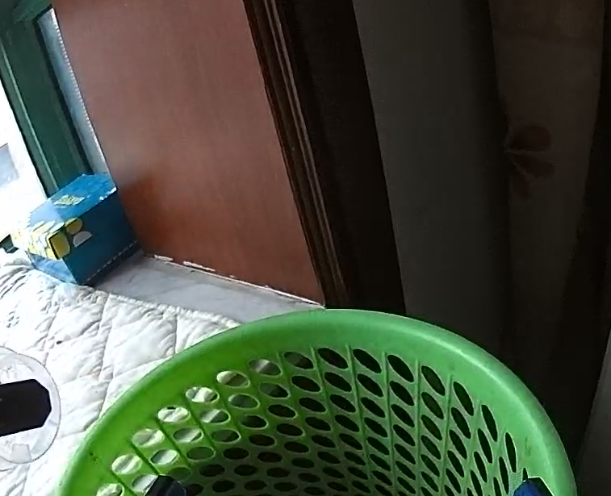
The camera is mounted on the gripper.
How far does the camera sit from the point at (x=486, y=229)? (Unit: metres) around 0.645 metres
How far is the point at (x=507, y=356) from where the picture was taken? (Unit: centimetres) around 74.2 centimetres
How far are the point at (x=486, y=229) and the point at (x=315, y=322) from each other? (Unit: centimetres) around 41.5 centimetres
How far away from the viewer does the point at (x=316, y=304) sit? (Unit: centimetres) around 42.4 centimetres
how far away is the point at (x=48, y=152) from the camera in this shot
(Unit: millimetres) around 887 millimetres
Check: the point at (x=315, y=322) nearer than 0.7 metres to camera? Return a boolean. true
